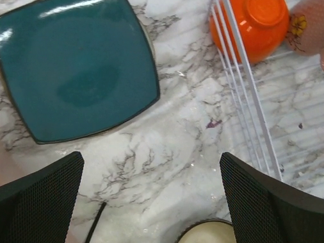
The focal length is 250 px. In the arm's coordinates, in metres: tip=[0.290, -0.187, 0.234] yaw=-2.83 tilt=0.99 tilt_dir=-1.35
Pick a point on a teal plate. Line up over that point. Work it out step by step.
Teal plate: at (77, 62)
Going straight down, the gripper lands at: (137, 155)
Offset right in the image ≈ -0.081 m
Offset up in the image ≈ 0.122 m
Image right, in the arm's axes = (cos(yaw), sin(yaw)) = (cos(-2.83), sin(-2.83)) = (-0.952, -0.307)
Image up, in the arm's axes = (-sin(yaw), cos(yaw)) = (0.307, -0.952)
Move = offset right * image right + offset up * image up = -0.081 * (-0.952, -0.307) + 0.122 * (0.307, -0.952) = (0.115, -0.091) m
Target = tip + move = (0.290, -0.187) + (0.115, -0.091) = (0.405, -0.278) m
Distance to move = sqrt(0.115^2 + (-0.091)^2) = 0.147 m
Lined up before moving (within 0.02 m)? 0.147 >= 0.02, so no
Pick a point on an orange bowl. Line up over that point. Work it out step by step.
Orange bowl: at (249, 21)
Going straight down, the gripper lands at: (137, 155)
Offset right in the image ≈ 0.137 m
Offset up in the image ≈ 0.166 m
Image right, in the arm's axes = (cos(yaw), sin(yaw)) = (cos(-2.83), sin(-2.83)) = (-0.952, -0.307)
Image up, in the arm's axes = (-sin(yaw), cos(yaw)) = (0.307, -0.952)
Move = offset right * image right + offset up * image up = 0.137 * (-0.952, -0.307) + 0.166 * (0.307, -0.952) = (-0.079, -0.200) m
Target = tip + move = (0.290, -0.187) + (-0.079, -0.200) = (0.211, -0.387) m
Distance to move = sqrt((-0.079)^2 + (-0.200)^2) = 0.215 m
Lined up before moving (within 0.02 m)? 0.215 >= 0.02, so no
